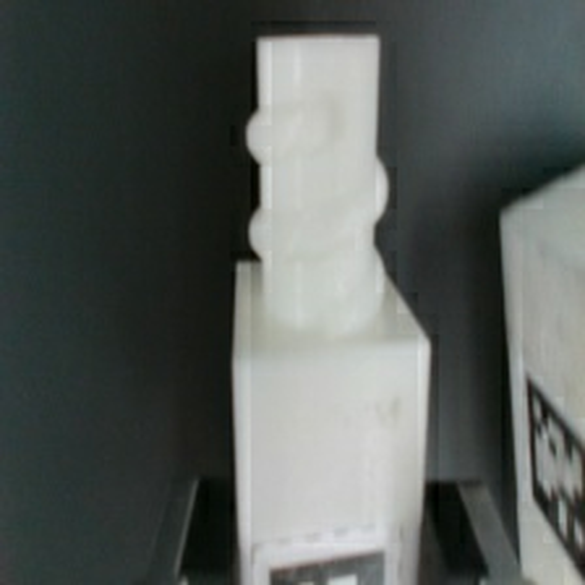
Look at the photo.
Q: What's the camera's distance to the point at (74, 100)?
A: 3.3 inches
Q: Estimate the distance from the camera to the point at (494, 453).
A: 4.3 inches
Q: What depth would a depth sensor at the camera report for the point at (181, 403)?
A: 3.8 inches
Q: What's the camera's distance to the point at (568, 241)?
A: 3.1 inches
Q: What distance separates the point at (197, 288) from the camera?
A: 3.6 inches
